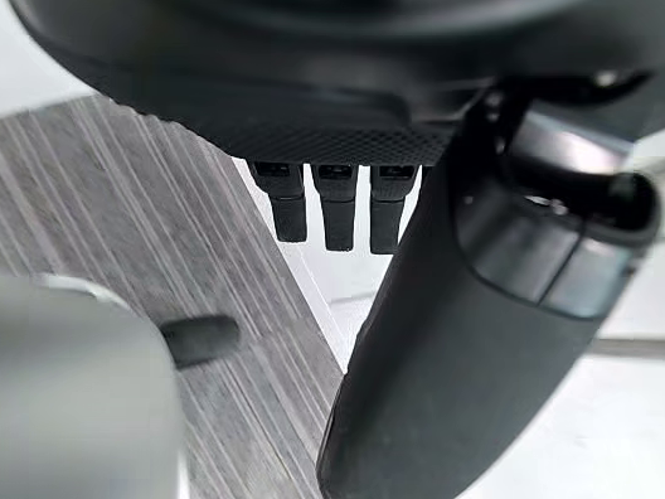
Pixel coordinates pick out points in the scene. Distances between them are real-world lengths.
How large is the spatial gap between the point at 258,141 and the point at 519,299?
0.171ft

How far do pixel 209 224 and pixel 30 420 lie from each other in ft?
1.693

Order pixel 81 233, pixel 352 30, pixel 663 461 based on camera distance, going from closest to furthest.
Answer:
pixel 352 30 → pixel 663 461 → pixel 81 233

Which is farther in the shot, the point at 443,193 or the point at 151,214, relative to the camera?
the point at 151,214

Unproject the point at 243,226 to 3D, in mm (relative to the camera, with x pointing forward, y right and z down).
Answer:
(632, -144, -38)

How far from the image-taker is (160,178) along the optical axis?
0.612 meters

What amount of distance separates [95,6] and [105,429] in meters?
0.137

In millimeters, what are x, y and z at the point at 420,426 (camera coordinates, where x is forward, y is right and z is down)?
(65, 16, 32)

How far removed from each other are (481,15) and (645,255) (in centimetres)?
3.7

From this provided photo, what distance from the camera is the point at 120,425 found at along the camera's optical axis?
14.1 centimetres

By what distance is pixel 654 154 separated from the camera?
0.396 feet

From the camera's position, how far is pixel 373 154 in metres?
0.074

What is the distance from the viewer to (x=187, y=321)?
0.583 metres

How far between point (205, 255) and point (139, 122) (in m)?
0.222

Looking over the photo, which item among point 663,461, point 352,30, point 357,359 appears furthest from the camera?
point 663,461

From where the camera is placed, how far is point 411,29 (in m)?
0.044

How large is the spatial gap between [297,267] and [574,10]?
0.561 metres

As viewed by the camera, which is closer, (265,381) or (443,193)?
(443,193)

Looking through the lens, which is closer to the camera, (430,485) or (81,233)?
(430,485)

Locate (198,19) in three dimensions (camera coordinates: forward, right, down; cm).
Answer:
(4.6, -1.5, -2.6)

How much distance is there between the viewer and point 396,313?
2.34 inches

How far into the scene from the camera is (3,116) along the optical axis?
562 millimetres

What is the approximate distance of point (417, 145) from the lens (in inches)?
2.72
